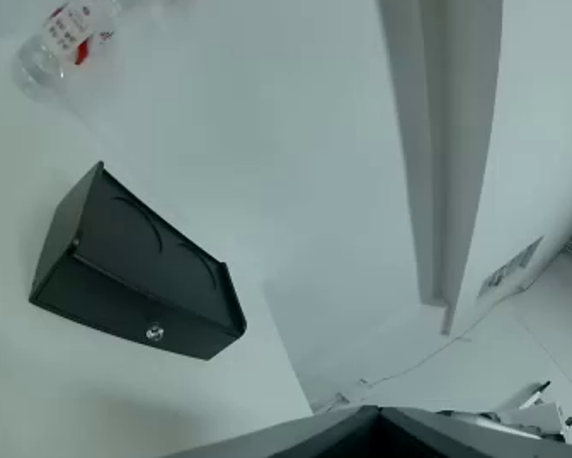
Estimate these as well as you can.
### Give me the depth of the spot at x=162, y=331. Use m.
approximately 0.278 metres

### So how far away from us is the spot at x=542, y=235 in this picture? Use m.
approximately 1.049 metres

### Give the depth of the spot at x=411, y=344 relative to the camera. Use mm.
approximately 1697 millimetres

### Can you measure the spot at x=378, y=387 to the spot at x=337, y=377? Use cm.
approximately 36.7 centimetres

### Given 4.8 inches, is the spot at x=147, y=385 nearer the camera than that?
nope

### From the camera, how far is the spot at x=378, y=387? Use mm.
approximately 1648 millimetres

